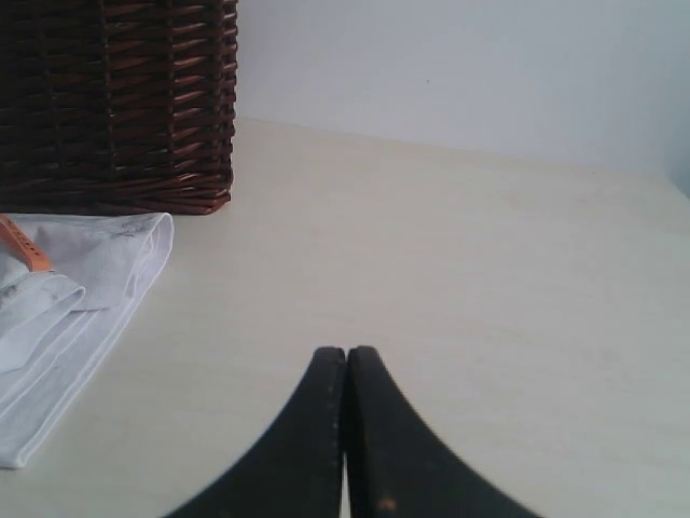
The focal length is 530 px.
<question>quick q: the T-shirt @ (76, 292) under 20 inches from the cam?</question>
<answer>Yep.</answer>
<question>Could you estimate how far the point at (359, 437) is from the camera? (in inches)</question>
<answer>3.4</answer>
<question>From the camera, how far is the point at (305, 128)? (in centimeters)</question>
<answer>66.8</answer>
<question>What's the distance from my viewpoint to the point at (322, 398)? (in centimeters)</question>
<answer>9.2</answer>
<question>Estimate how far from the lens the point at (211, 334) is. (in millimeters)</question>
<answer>362</answer>
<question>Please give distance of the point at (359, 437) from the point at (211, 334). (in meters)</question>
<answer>0.293</answer>
